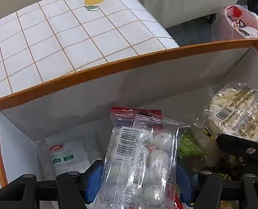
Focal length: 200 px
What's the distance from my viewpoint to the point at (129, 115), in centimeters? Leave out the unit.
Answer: 16.2
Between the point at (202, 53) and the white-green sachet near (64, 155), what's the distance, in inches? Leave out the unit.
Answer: 7.4
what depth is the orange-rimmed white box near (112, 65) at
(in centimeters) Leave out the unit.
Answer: 16.2
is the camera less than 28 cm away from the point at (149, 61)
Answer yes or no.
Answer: yes
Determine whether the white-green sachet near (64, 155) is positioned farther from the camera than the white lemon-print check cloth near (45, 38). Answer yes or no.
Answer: no
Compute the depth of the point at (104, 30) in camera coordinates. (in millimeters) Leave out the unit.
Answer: 334
